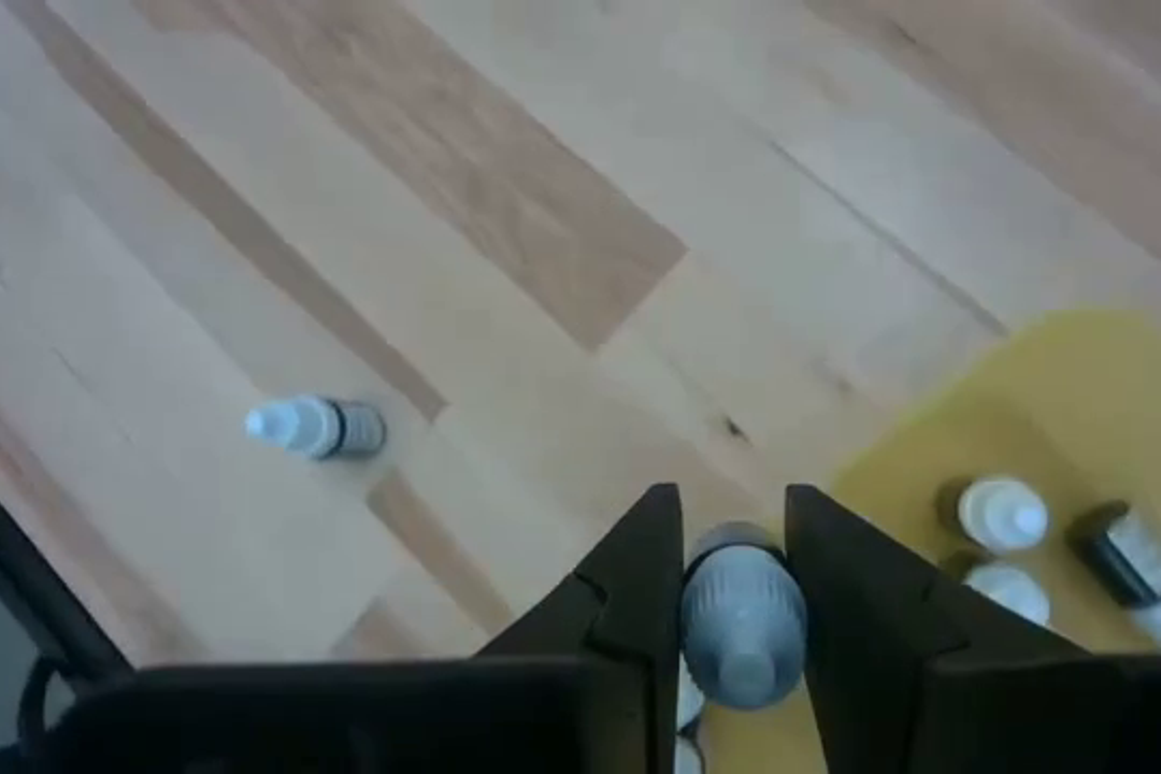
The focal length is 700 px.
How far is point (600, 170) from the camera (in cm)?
23.3
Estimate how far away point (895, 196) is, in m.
0.217
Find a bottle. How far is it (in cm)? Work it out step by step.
Location: (321, 428)
Edge pixels: (314, 396), (314, 459)
Span in pixels = 459 - 396 = 63 px
Real span ~ 1.8 cm
Distance = focal length * real span / span in pixels = 700 * 1.8 / 63 = 20.0 cm
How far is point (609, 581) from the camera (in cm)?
7.3
